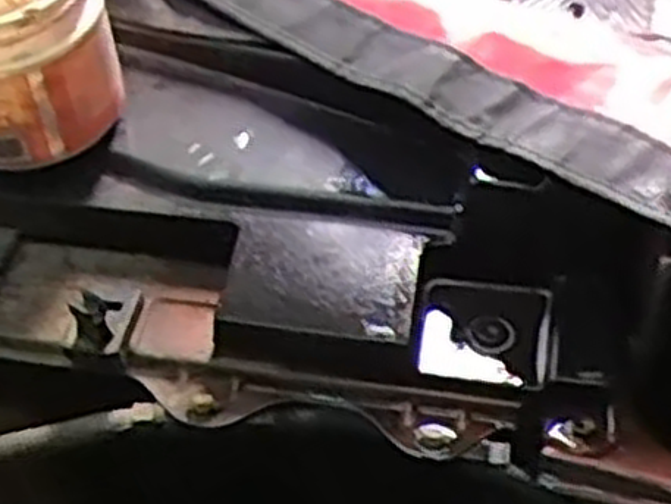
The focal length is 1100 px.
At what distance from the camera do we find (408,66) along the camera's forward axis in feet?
1.81

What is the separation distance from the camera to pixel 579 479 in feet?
1.54

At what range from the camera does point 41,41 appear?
1.653ft

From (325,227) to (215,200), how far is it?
0.06 meters

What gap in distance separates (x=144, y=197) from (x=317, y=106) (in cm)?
10.6

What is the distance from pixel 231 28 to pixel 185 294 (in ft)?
0.50

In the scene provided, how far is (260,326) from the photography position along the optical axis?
1.678 ft

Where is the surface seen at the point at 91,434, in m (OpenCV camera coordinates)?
(-0.114, 0.085, 0.509)

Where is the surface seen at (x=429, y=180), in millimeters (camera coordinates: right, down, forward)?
(47, -36, 548)

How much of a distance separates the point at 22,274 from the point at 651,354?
0.31 meters

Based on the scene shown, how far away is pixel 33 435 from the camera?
1.650ft

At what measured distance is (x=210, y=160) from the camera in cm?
56.1

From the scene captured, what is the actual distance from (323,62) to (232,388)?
0.18 metres

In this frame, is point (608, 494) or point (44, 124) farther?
point (44, 124)

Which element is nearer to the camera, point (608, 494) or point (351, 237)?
point (608, 494)

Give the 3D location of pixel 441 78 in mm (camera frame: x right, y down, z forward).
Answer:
(52, -85, 545)

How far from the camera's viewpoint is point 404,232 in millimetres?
540

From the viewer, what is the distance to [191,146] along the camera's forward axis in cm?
56.8

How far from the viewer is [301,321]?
0.51 metres

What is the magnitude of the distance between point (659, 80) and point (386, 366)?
18.4 centimetres
